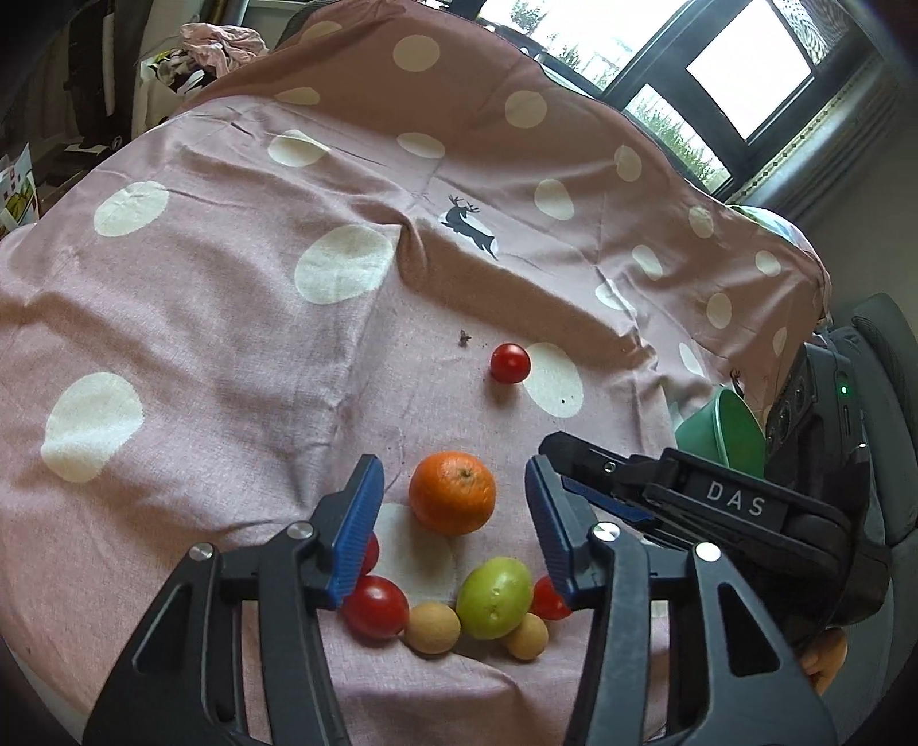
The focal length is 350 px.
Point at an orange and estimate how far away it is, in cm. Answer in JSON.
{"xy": [452, 492], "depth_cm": 14.7}
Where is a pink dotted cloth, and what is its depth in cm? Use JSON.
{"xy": [229, 321], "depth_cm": 17.0}
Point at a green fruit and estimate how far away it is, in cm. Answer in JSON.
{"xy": [493, 597], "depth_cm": 13.4}
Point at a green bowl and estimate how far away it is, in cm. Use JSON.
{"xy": [729, 424], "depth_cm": 31.8}
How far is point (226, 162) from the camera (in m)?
0.21
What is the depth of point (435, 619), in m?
0.13
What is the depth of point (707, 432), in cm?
24.3
